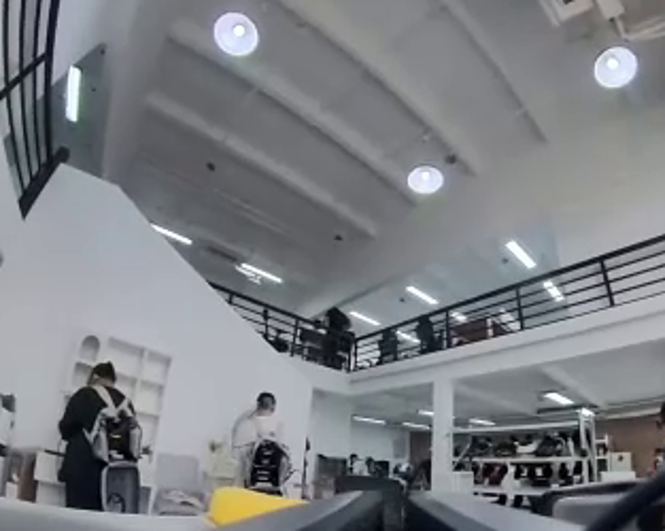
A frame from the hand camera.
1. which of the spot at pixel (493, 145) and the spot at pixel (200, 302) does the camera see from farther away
The spot at pixel (493, 145)
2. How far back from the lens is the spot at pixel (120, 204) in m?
3.68 m
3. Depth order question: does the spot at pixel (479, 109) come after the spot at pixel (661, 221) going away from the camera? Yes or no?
Yes
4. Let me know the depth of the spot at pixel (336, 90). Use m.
5.02 m
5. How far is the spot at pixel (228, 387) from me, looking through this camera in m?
3.61 m
